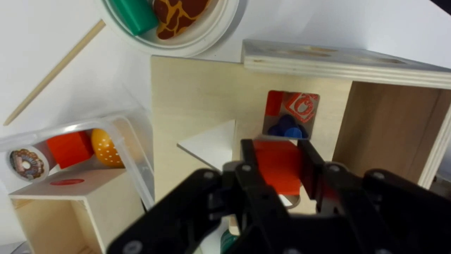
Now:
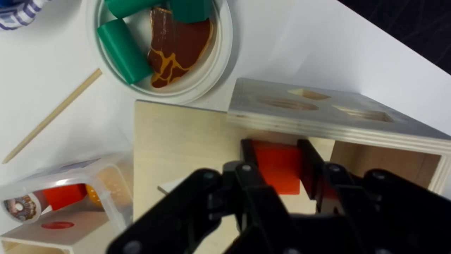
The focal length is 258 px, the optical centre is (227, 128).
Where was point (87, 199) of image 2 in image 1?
[94, 159]
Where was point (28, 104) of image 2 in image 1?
[27, 61]
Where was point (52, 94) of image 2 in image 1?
[53, 49]
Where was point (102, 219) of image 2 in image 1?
[115, 173]
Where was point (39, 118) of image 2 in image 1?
[41, 76]
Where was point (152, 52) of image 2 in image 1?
[157, 0]
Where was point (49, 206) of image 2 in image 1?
[57, 165]
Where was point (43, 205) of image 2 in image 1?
[51, 162]
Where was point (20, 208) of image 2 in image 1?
[27, 166]
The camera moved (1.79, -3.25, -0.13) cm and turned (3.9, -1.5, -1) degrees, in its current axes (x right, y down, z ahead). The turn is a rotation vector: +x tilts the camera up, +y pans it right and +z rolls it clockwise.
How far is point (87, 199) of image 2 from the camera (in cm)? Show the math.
Match in image 1: (94, 159)
Lens distortion: small
With the camera's turn undone = (94, 159) rotated by (-3.9, 1.5, 1) degrees = (100, 174)
Parallax in y = 174 - 199 = -25 px
Pixels from centre = 174 - 128 = 46 px
Depth = (focal length * move down - pixels from centre * move ahead) / parallax = (258 * (-3.25) - 46 * (-0.13)) / (-25) = (-838.5 - (-5.98)) / (-25) = -832.52 / (-25) = 33.3 cm
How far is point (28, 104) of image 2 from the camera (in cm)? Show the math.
Match in image 1: (27, 61)
Lens distortion: small
With the camera's turn undone = (27, 61) rotated by (-3.9, 1.5, 1) degrees = (42, 77)
Parallax in y = 77 - 104 = -27 px
Pixels from centre = 77 - 128 = -51 px
Depth = (focal length * move down - pixels from centre * move ahead) / parallax = (258 * (-3.25) - (-51) * (-0.13)) / (-27) = (-838.5 - 6.63) / (-27) = -845.13 / (-27) = 31.3 cm
